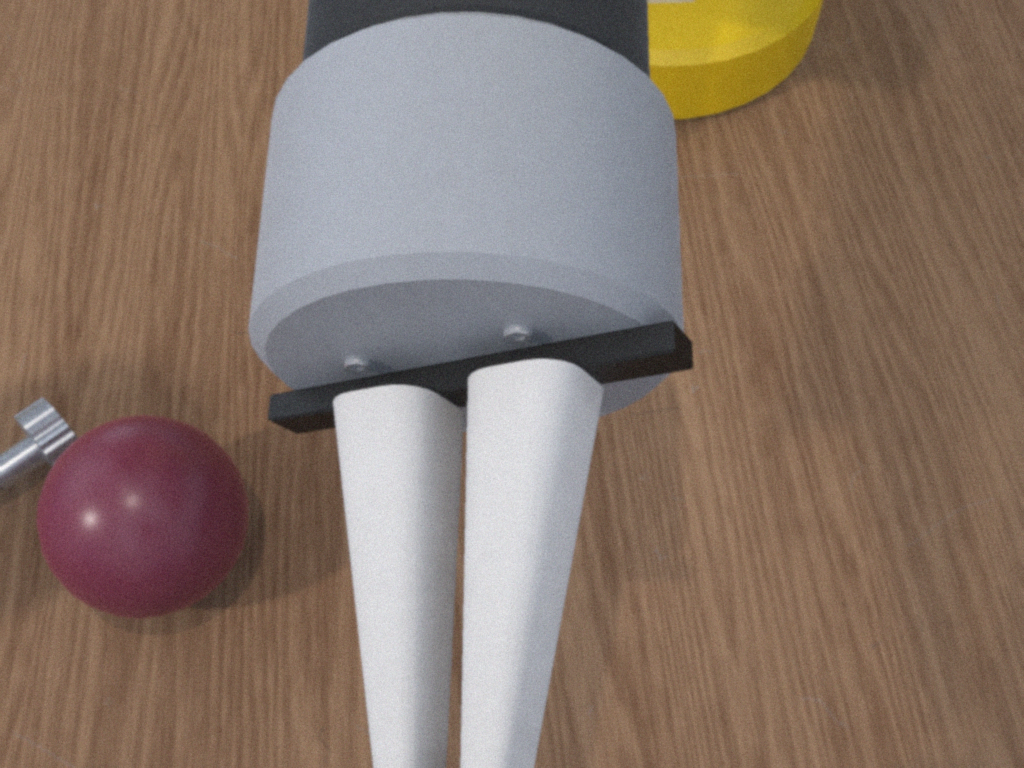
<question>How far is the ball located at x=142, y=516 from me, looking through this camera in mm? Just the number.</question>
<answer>296</answer>
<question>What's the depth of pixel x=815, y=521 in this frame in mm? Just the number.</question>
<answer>358</answer>
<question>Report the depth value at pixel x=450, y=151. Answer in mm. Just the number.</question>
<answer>189</answer>
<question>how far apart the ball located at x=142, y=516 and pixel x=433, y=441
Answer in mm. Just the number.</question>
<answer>120</answer>
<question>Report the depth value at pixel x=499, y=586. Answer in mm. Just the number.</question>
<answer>190</answer>
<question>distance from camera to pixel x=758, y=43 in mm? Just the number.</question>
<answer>427</answer>
